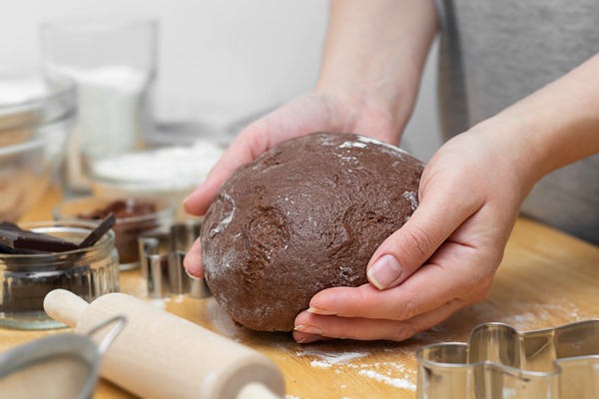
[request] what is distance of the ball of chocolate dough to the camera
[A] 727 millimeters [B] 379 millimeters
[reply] [A]
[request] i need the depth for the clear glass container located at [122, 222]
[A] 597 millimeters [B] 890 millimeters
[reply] [B]
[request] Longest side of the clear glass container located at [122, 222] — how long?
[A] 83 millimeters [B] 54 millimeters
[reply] [A]
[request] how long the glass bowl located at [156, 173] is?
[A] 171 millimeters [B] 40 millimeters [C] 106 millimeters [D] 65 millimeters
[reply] [C]
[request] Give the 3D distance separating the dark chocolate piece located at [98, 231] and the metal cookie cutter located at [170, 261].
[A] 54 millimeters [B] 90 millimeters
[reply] [A]
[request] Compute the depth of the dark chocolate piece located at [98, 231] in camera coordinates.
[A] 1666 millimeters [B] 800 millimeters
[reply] [B]
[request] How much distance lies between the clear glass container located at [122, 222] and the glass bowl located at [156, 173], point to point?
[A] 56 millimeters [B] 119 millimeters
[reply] [B]
